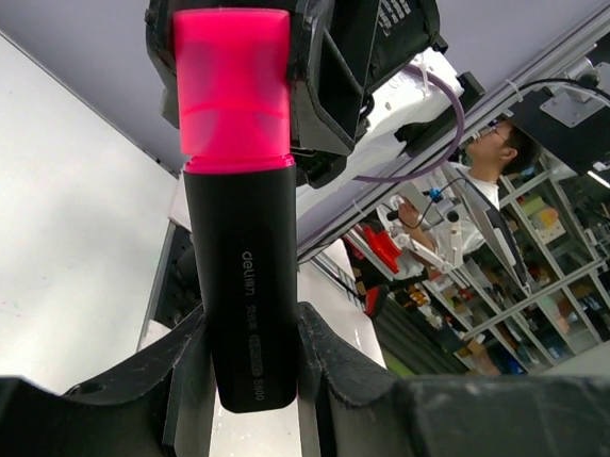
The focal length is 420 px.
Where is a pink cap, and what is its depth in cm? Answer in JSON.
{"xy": [230, 50], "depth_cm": 9.1}
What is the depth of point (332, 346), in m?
0.097
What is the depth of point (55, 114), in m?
0.564
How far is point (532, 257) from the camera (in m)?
4.304
